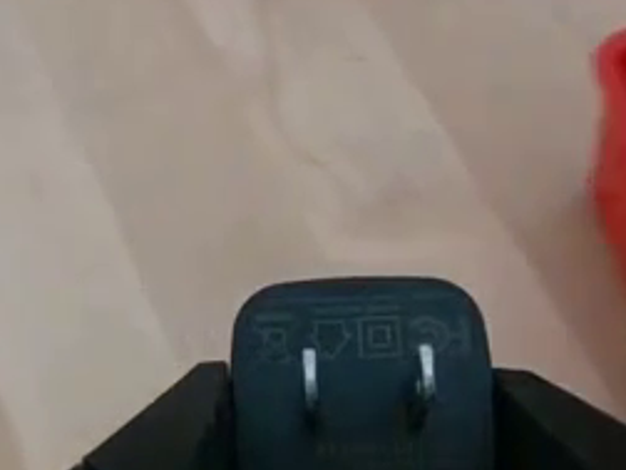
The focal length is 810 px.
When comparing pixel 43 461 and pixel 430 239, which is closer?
pixel 43 461

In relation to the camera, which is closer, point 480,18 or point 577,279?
point 577,279

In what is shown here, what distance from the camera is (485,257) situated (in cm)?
21.8

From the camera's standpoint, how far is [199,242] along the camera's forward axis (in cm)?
21.9

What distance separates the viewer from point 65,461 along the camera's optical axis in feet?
0.653

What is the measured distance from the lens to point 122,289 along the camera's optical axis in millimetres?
215

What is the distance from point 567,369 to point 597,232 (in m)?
0.039

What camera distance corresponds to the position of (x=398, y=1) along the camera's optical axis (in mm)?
246

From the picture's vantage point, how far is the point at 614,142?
0.185m

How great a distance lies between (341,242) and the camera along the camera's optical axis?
8.64 inches

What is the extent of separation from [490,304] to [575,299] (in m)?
0.022

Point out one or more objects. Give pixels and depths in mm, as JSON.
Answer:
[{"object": "black charger cube", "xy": [363, 411], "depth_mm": 90}]

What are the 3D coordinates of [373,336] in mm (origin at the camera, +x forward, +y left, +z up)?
(93, -7, -12)

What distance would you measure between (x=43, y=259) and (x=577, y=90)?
6.24 inches

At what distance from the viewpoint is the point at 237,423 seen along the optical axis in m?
0.091

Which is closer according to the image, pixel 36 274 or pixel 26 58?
pixel 36 274

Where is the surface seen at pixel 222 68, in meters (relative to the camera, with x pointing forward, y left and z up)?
(0.239, 0.027, 0.049)

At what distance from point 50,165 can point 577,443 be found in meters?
0.184
